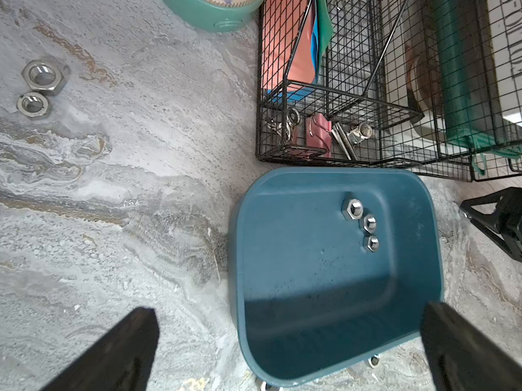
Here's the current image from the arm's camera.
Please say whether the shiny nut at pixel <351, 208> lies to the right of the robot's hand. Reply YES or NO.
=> YES
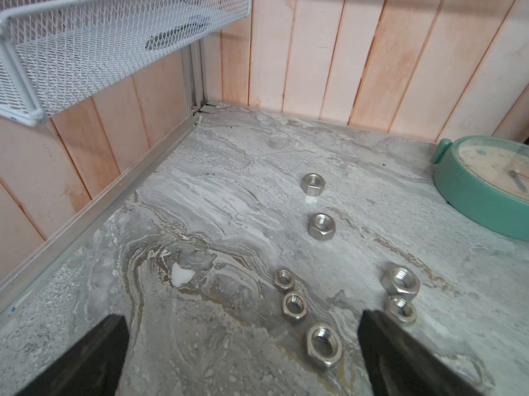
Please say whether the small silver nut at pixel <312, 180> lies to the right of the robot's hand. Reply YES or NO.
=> YES
